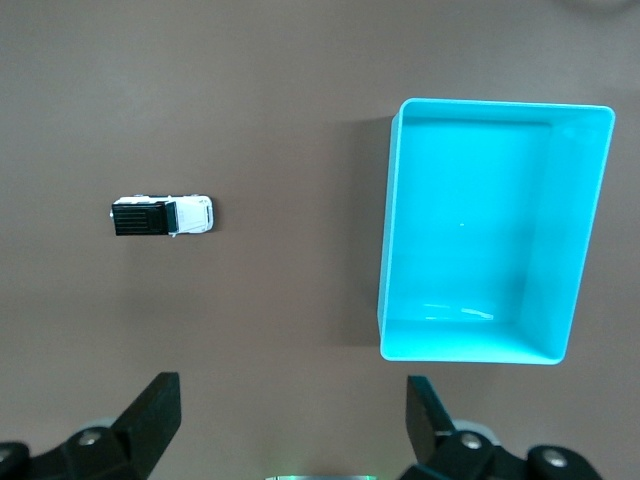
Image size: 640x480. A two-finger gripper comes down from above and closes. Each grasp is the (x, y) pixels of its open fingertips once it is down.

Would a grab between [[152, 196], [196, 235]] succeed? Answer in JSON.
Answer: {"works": false, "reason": "finger_hits_object"}

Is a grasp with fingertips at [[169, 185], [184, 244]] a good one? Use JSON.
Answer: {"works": true}

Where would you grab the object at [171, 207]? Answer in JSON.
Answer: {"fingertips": [[163, 190], [169, 242]]}

